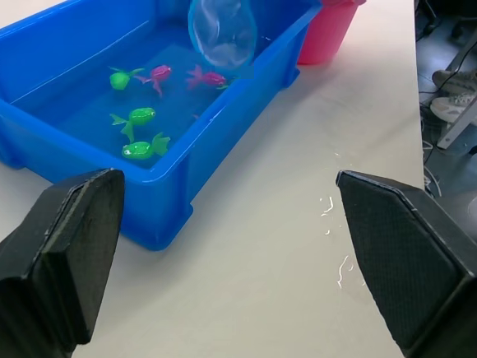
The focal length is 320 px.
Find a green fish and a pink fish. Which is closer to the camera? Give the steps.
Green fish: pixel (142, 150), depth ≈ 24.3 cm
Pink fish: pixel (211, 78), depth ≈ 31.3 cm
Depths: 24.3 < 31.3
Closer to the camera: green fish
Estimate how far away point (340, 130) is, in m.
0.305
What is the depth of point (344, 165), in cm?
27.5
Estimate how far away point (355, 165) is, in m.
0.276
